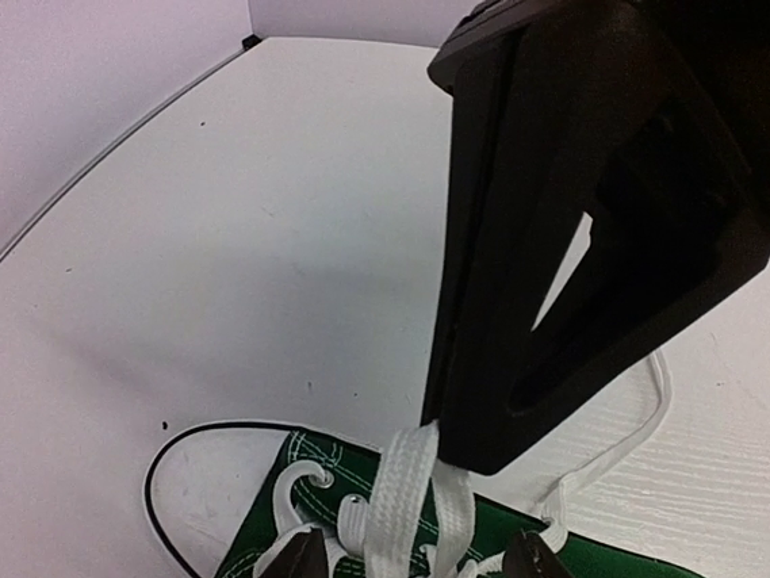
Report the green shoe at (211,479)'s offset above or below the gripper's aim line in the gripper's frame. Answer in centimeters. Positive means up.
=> -3.7
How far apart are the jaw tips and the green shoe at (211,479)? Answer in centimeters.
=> 10.4
